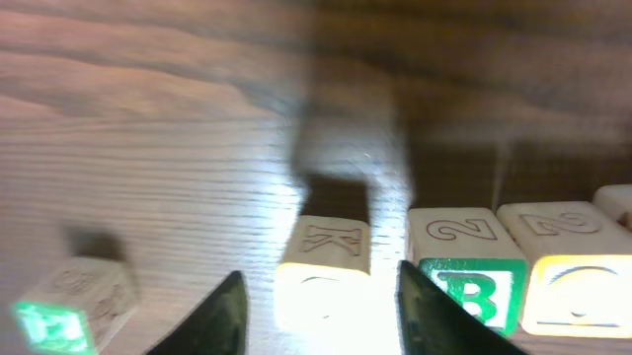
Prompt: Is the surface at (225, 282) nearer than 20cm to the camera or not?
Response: yes

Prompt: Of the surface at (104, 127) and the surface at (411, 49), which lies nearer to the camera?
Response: the surface at (411, 49)

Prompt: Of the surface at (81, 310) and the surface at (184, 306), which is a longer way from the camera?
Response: the surface at (184, 306)

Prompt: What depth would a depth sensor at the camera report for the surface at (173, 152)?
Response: 12.8cm

